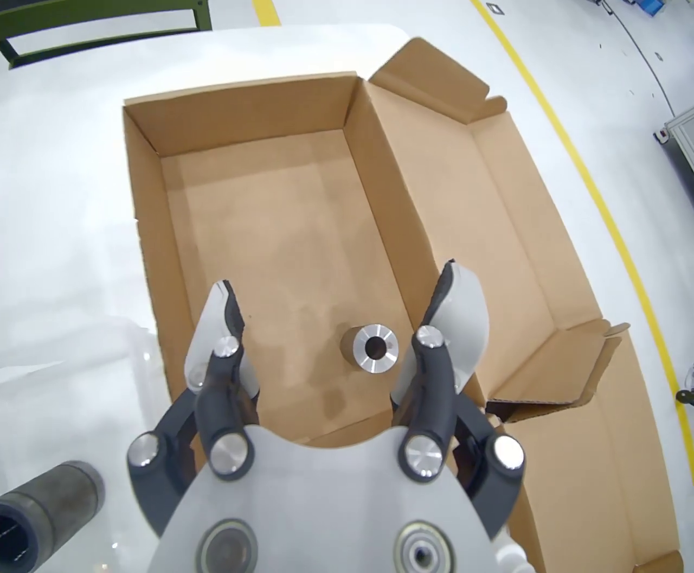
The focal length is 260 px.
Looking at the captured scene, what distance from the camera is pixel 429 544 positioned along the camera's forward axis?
1.75 inches

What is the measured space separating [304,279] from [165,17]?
4.656ft

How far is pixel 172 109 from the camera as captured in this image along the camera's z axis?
216 millimetres

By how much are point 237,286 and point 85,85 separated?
0.976ft

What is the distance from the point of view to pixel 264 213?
0.27 metres

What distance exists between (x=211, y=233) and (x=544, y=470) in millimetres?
372

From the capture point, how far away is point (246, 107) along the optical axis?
24.1cm

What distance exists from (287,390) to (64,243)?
0.25 metres

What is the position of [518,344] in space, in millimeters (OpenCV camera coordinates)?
(173, 66, 241)

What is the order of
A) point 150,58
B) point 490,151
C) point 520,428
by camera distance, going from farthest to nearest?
point 490,151
point 150,58
point 520,428

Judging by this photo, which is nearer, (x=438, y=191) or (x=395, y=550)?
(x=395, y=550)

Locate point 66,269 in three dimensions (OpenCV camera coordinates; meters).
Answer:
(-0.252, -0.006, 0.227)

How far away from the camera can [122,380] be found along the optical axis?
21.5 cm

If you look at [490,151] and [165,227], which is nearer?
[165,227]

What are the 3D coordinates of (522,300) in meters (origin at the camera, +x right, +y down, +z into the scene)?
(0.204, 0.027, 0.279)

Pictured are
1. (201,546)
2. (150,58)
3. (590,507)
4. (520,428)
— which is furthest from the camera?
(150,58)

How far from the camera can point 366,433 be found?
0.727 feet

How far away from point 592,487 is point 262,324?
0.39m

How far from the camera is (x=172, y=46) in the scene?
294 millimetres

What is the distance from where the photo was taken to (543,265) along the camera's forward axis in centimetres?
33.3

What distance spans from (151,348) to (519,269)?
406 mm

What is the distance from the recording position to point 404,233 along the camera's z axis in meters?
0.25

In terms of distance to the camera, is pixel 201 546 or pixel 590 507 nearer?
pixel 201 546
